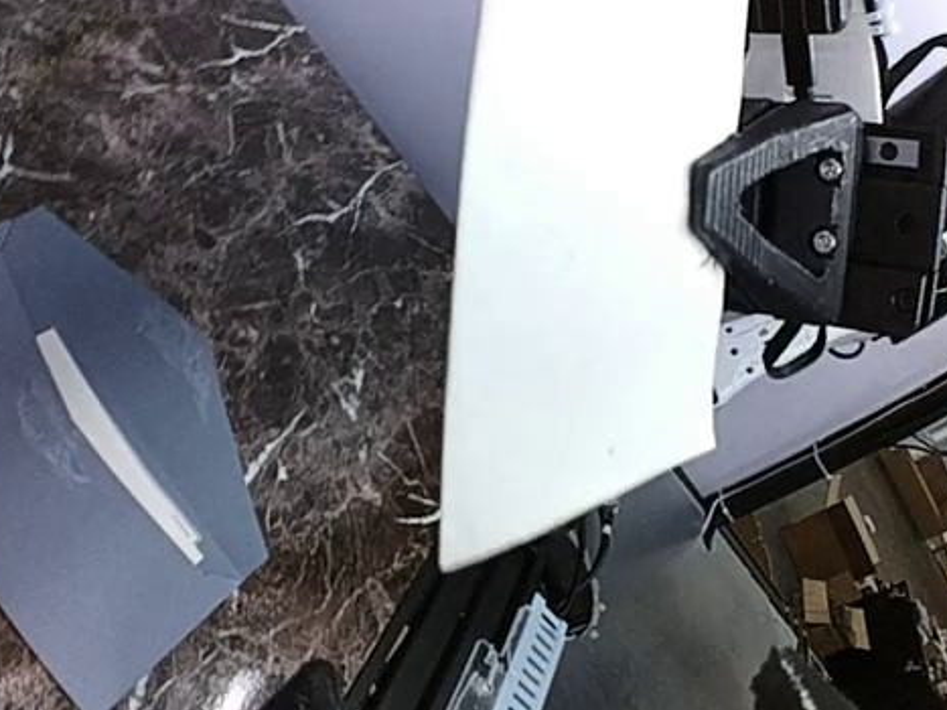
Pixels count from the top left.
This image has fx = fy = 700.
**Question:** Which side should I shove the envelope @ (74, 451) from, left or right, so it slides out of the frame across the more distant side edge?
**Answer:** Left

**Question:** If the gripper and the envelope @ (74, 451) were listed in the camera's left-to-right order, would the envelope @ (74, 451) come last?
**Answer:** No

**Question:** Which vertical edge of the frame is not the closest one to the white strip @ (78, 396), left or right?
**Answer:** Right

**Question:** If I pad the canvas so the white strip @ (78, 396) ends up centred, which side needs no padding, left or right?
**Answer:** Right

